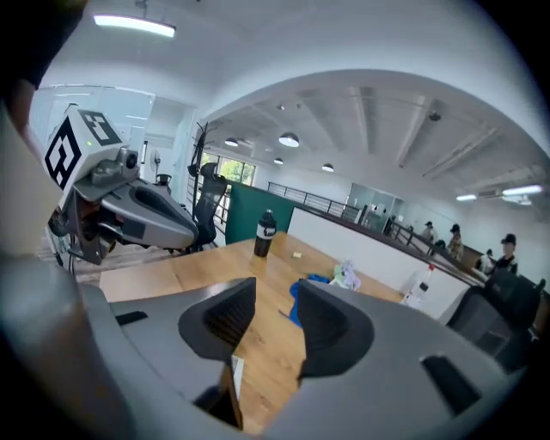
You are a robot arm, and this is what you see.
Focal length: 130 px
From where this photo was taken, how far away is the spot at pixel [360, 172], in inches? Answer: 176 in from the camera.
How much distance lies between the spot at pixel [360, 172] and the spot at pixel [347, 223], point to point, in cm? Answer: ~510 cm
